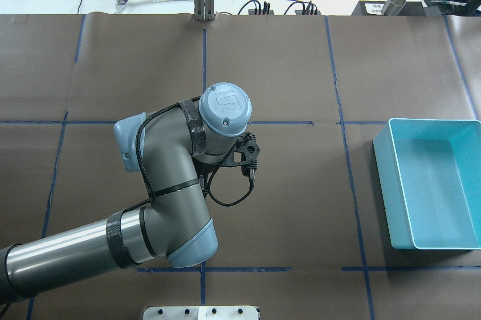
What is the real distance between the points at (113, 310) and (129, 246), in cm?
40.5
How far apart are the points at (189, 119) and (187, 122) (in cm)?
0.4
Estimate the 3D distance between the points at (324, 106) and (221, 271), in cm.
55.8
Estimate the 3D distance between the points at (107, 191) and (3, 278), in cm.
41.2
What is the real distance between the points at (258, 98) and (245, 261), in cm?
46.5
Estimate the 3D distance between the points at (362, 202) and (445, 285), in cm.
26.4
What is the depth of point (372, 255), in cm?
77.1
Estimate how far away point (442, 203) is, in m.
0.815
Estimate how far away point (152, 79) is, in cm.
94.4
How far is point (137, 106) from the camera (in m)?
0.917
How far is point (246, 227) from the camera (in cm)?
79.4
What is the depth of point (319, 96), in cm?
93.2
